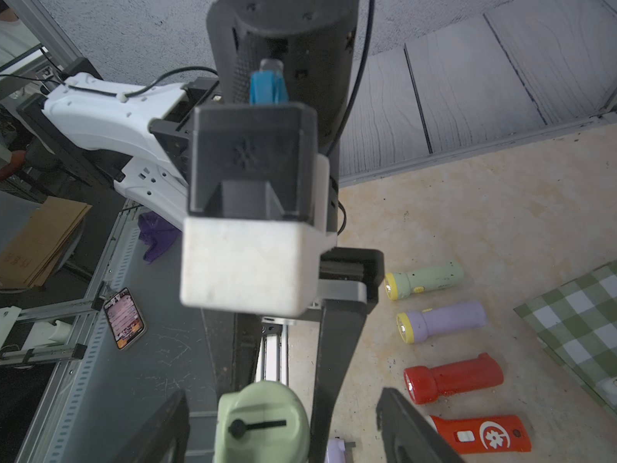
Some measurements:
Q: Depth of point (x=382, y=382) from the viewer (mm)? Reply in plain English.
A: Point (x=382, y=382) sits 405 mm from the camera.
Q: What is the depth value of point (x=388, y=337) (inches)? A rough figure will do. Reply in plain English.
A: The estimated depth of point (x=388, y=337) from the camera is 17 in.
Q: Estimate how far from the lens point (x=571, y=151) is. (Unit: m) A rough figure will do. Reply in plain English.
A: The camera sees point (x=571, y=151) at a depth of 0.55 m.
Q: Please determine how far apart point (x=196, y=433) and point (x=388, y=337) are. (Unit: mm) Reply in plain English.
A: Measured point to point, point (x=196, y=433) and point (x=388, y=337) are 367 mm apart.
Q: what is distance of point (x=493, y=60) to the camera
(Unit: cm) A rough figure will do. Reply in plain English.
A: The camera sees point (x=493, y=60) at a depth of 53 cm.
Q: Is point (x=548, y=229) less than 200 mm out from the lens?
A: No
